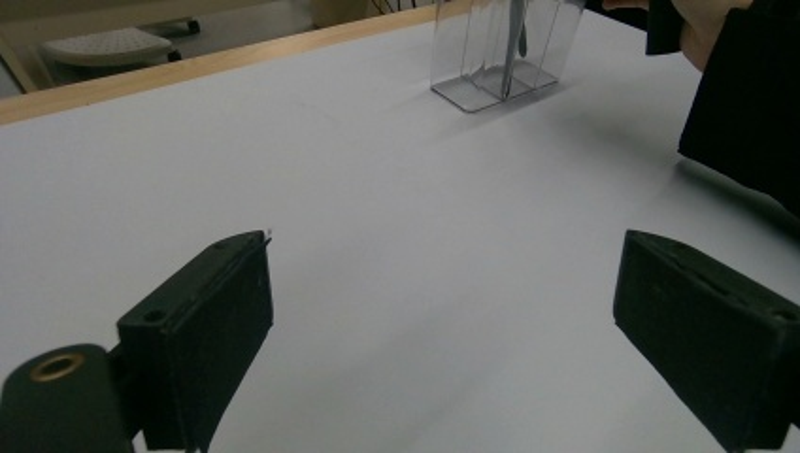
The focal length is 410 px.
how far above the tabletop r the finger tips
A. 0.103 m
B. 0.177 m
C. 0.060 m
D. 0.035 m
A. 0.103 m

